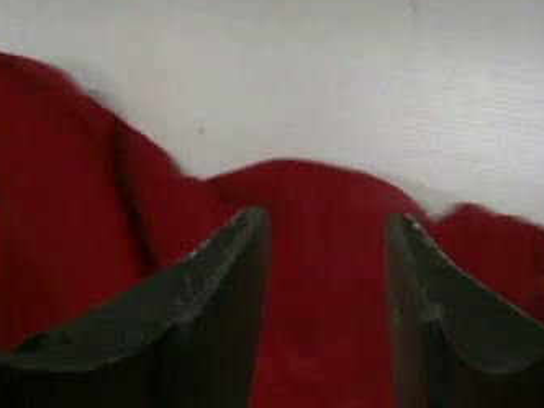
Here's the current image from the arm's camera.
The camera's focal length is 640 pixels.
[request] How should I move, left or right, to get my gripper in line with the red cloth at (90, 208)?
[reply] left
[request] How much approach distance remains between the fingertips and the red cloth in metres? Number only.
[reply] 0.167
